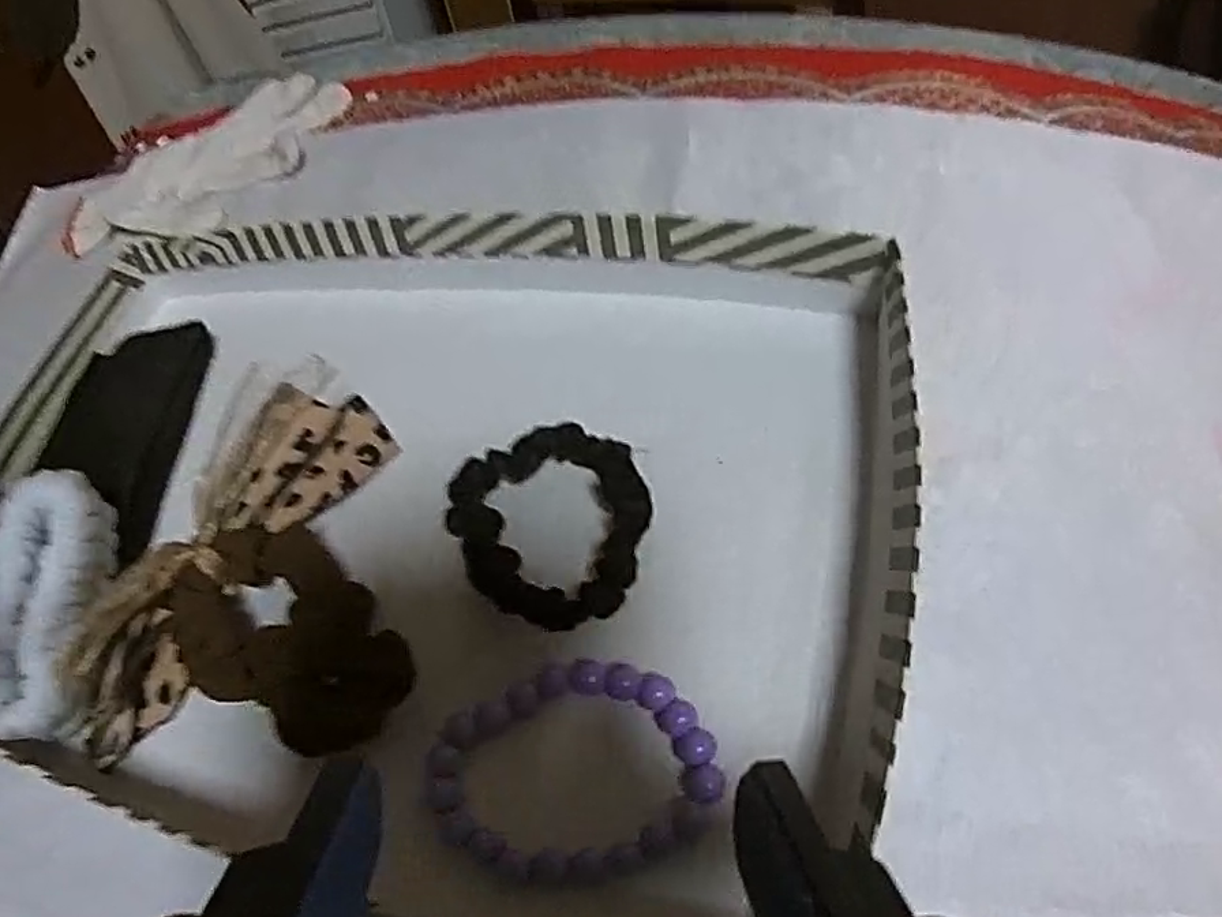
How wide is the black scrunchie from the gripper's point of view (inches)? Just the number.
2
